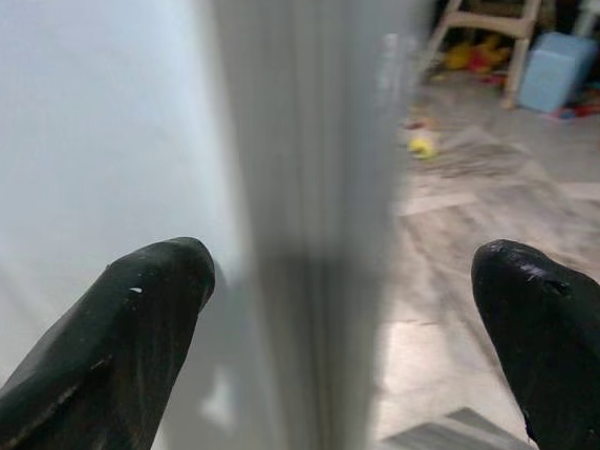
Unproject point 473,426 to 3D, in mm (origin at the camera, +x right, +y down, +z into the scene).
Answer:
(360, 417, 865)

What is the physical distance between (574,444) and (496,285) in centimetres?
3.4

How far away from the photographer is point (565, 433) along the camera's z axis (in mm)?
67

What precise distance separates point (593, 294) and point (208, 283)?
0.257 feet

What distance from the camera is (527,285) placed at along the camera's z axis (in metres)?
0.079

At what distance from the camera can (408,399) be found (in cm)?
89.9

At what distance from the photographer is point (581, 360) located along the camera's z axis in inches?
2.50

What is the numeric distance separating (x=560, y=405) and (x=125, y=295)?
0.239 ft

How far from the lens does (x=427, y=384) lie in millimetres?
917

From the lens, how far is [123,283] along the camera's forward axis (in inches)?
2.80

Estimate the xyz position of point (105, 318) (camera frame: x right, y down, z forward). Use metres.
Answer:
(-0.029, 0.014, 0.064)

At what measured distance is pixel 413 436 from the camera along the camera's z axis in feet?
2.806

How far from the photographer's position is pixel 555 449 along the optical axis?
0.070 m

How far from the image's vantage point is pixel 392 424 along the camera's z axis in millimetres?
870

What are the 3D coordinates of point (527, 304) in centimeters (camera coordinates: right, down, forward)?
(4.2, 1.5, 7.8)
